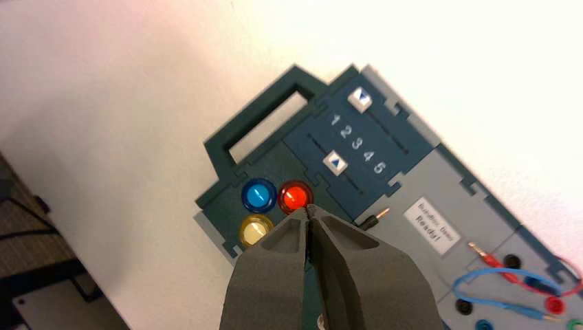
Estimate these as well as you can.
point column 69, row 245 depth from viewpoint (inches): 14.8
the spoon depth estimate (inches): Not visible
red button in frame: Yes
